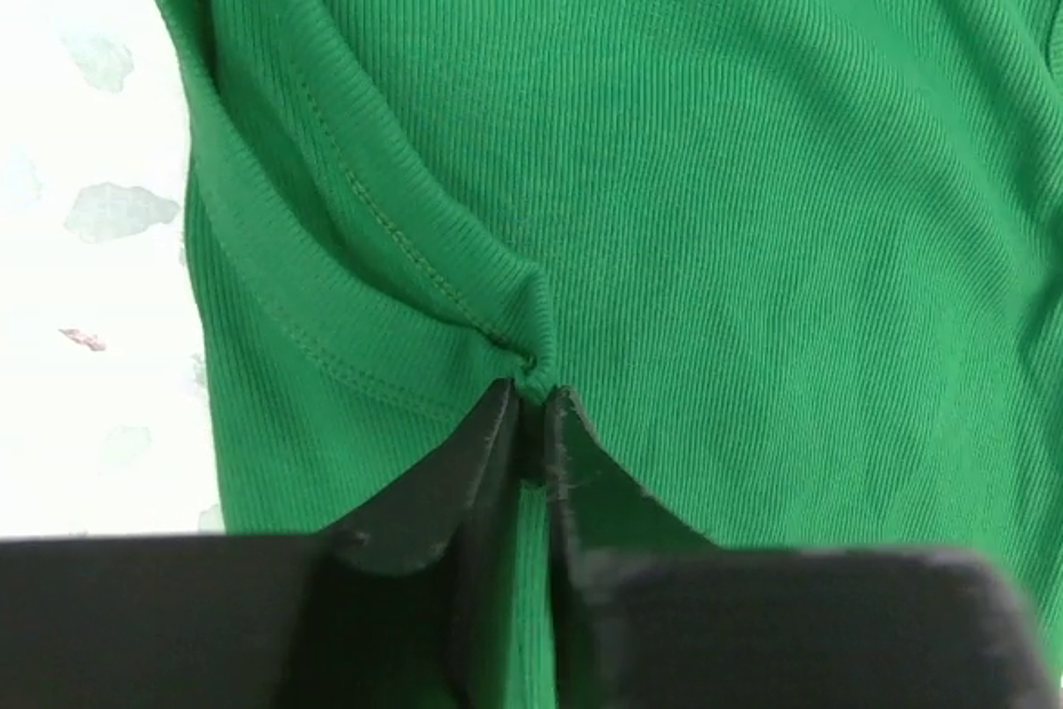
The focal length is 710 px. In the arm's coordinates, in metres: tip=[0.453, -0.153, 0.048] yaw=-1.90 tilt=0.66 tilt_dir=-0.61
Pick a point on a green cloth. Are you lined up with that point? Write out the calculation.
Green cloth: at (731, 138)
Where the gripper would land if it went straight down: (521, 371)
Gap right in the image ≈ 0.052 m
Gap up in the image ≈ 0.053 m
Image right, in the arm's axes = (cos(yaw), sin(yaw)) = (cos(-1.90), sin(-1.90)) = (-0.323, -0.946)
Image up, in the arm's axes = (-sin(yaw), cos(yaw)) = (0.946, -0.323)
Move = gap right * image right + gap up * image up = 0.052 * (-0.323, -0.946) + 0.053 * (0.946, -0.323) = (0.033, -0.066) m
Goal = tip + move = (0.453, -0.153) + (0.033, -0.066) = (0.486, -0.219) m
Distance to move = sqrt(0.033^2 + (-0.066)^2) = 0.074 m
Lined up (within 0.02 m)? 0.074 >= 0.02, so no
